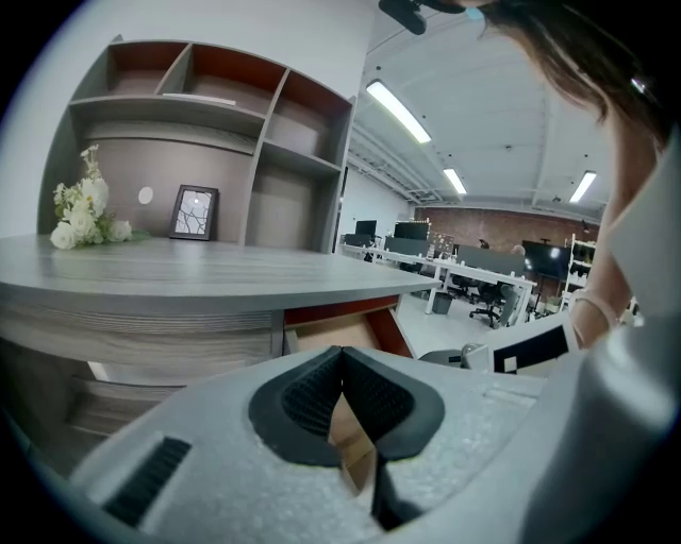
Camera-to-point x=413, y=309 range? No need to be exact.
2.4 metres

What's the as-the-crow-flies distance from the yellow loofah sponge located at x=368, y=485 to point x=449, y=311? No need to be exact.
no yellow loofah sponge in this image

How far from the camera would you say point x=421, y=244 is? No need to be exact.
2.3 metres

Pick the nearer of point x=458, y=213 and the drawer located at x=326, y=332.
the drawer located at x=326, y=332

